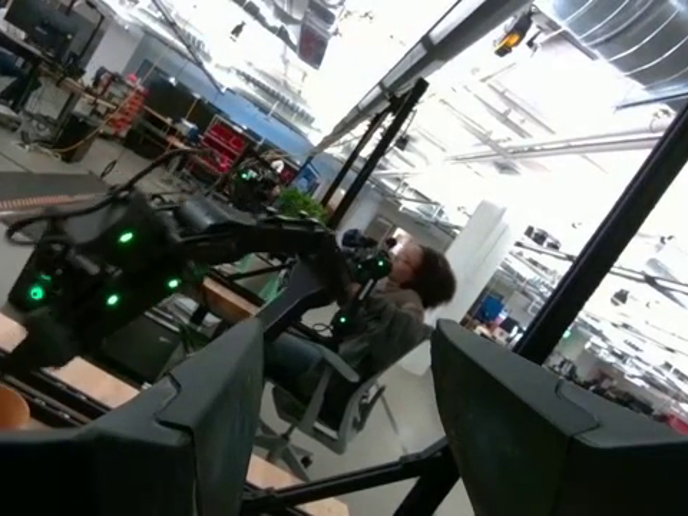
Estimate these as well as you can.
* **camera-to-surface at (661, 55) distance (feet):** 6.2
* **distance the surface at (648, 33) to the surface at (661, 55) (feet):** 0.4
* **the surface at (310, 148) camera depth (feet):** 16.9
